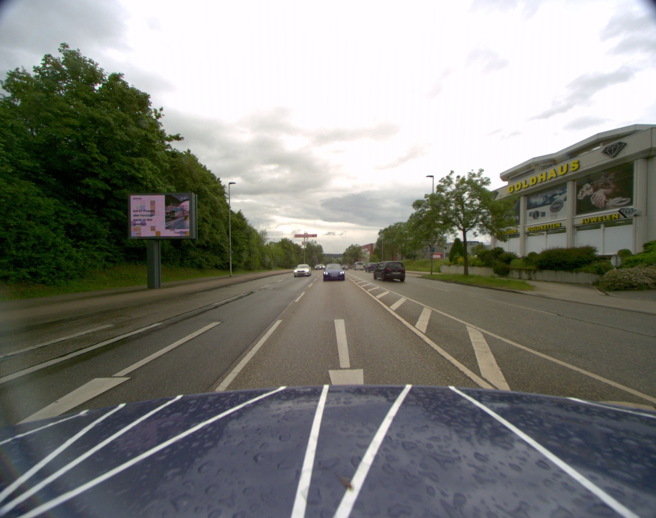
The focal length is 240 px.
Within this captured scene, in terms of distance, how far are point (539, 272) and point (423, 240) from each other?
3114cm

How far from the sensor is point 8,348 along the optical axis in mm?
5251

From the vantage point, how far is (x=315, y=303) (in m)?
9.80

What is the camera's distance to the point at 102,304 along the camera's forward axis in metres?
9.96

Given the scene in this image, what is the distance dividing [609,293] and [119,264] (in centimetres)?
3115

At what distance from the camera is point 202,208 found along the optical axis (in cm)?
2457

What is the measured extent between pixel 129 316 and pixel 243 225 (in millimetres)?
33575

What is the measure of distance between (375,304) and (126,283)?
720 inches

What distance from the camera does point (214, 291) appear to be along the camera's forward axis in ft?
51.5

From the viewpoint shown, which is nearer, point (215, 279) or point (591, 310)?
point (591, 310)

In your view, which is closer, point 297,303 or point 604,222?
point 297,303

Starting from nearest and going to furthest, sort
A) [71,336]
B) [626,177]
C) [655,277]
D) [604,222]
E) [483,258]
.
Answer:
[71,336] → [655,277] → [626,177] → [604,222] → [483,258]

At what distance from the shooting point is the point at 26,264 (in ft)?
40.0

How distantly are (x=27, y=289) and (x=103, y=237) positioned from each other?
18.1 feet

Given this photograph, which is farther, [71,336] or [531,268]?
[531,268]

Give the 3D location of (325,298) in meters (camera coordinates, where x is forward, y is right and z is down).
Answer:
(11.06, -0.10, 1.82)

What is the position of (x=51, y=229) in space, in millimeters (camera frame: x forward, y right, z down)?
(13162, -14989, -1570)

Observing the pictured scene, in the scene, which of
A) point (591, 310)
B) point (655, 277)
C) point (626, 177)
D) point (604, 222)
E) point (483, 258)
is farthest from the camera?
point (483, 258)

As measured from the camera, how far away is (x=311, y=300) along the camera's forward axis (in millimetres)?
10646

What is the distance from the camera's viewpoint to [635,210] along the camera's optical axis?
18.1 metres

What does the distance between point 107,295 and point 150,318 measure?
22.7ft

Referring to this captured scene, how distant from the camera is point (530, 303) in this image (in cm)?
964

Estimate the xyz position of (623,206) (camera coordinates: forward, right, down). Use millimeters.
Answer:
(19088, 22860, -4032)
